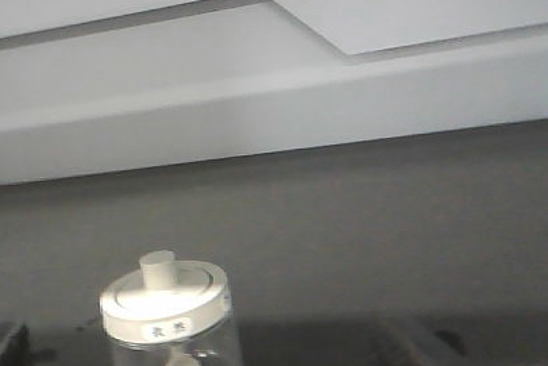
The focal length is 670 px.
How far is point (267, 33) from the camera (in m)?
0.964
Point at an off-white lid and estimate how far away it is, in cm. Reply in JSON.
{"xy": [169, 300], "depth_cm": 39.6}
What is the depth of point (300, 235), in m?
0.682
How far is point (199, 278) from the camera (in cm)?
41.6
